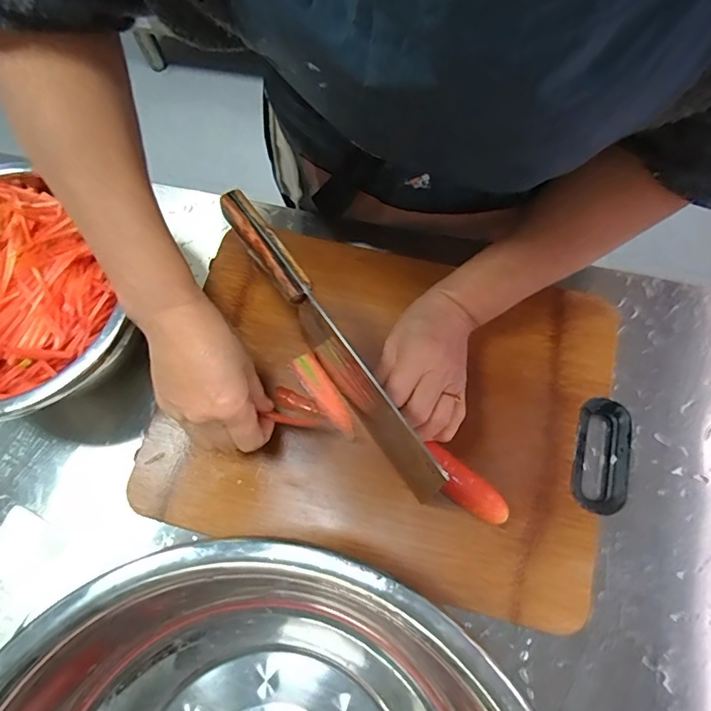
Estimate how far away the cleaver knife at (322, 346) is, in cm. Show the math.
Edges: (224, 194), (437, 495)
Real size across the line of sight ≈ 30.6 cm
Size in pixels = √((437 − 224)² + (495 − 194)²) = 369 px
Focal length ≈ 480 px
Distance from the camera = focal length × real size / size in pixels = 480 × 30.6 / 369 = 39.8 cm
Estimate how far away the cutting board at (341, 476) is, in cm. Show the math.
Edges: (149, 425), (598, 553)
Real size across the line of sight ≈ 41.9 cm
Size in pixels = √((598 − 149)² + (553 − 425)²) = 467 px
Distance from the camera = focal length × real size / size in pixels = 480 × 41.9 / 467 = 43.1 cm
